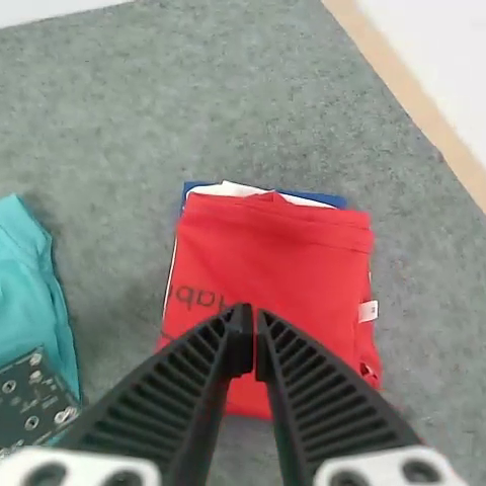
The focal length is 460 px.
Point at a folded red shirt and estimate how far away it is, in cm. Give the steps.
Position in the image: (275, 263)
Edges: (174, 262), (369, 297)
Apparent span = sqrt((369 - 174)**2 + (297 - 262)**2) = 198 px
Physical span ~ 14.9 cm
Distance = focal length * physical span / apparent span = 460 * 14.9 / 198 = 34.6 cm
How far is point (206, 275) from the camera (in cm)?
34.0
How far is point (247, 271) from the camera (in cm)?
34.4
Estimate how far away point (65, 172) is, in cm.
39.3
